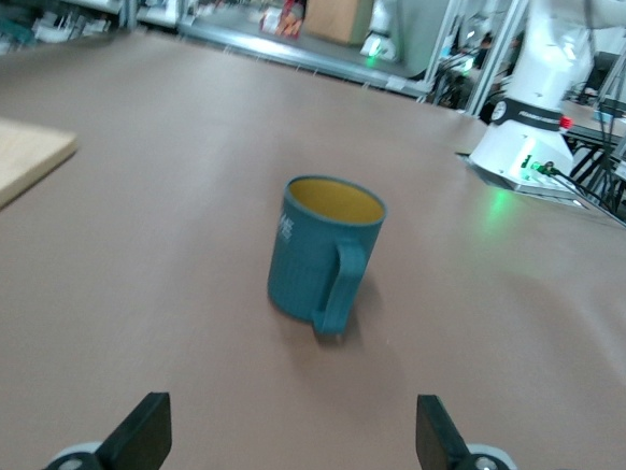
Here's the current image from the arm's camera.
(1) Estimate the distance that separates point (386, 98) and the cup at (324, 257). I need it in centimetres.
Solution: 116.3 centimetres
(2) Estimate the distance that separates point (526, 445) and point (290, 436). I need it in centimetres.
Solution: 16.2 centimetres
(3) Estimate the distance that separates point (184, 88) and point (453, 189). I need it in centimetres.
Solution: 57.2 centimetres
